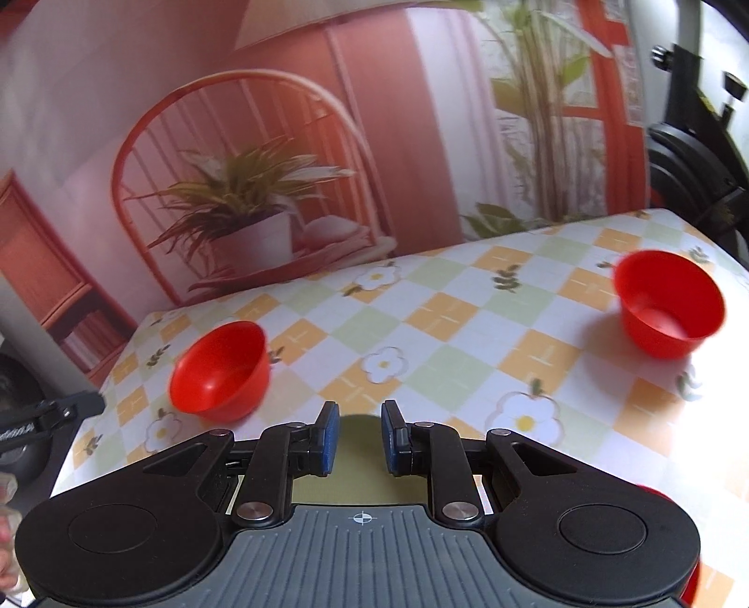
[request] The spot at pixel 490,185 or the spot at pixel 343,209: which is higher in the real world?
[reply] The spot at pixel 343,209
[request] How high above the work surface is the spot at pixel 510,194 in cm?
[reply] 0.0 cm
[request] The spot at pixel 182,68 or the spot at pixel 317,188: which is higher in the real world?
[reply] The spot at pixel 182,68
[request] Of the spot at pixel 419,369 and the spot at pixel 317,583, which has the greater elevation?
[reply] The spot at pixel 317,583
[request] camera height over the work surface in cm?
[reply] 23.3 cm
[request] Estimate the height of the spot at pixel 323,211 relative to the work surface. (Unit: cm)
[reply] 4.7 cm
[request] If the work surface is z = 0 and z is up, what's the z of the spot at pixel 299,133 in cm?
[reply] 18.0 cm
